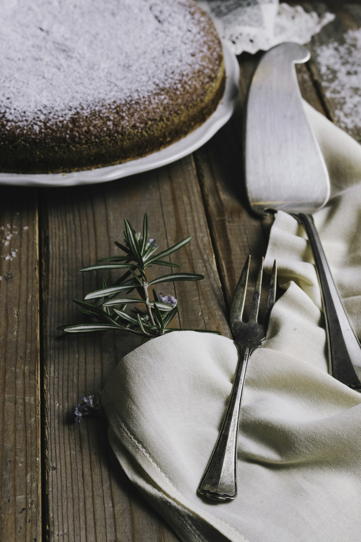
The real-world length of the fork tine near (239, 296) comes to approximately 0.047 m.
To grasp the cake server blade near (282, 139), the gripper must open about 0.048 m.
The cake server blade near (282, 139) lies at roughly 0.543 m from the camera.
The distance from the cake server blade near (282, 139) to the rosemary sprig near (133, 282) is 0.170 m.
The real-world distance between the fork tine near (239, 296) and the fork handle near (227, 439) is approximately 0.102 m.
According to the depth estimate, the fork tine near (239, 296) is 0.462 m from the camera.
